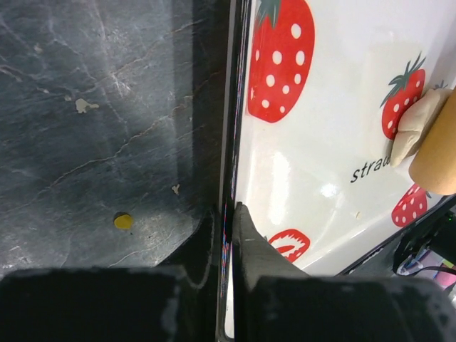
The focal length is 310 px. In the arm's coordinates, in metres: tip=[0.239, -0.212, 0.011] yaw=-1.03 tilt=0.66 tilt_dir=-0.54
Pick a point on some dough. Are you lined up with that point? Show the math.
Dough: pixel (415, 124)
Going straight down, the gripper lands at: (221, 204)
Gap right in the image ≈ 0.156 m
Gap up in the image ≈ 0.007 m
Image right, in the arm's axes = (cos(yaw), sin(yaw)) = (cos(-1.03), sin(-1.03)) = (0.515, -0.857)
Image up, in the arm's axes = (-sin(yaw), cos(yaw)) = (0.857, 0.515)
Move = gap right · image right + gap up · image up = 0.156 · (0.515, -0.857) + 0.007 · (0.857, 0.515) = (0.086, -0.130) m
New position = tip + move = (0.239, -0.212) + (0.086, -0.130) = (0.325, -0.342) m
Distance to move = √(0.086² + (-0.130)²) = 0.156 m
Lined up (within 0.02 m)? 0.156 ≥ 0.02, so no
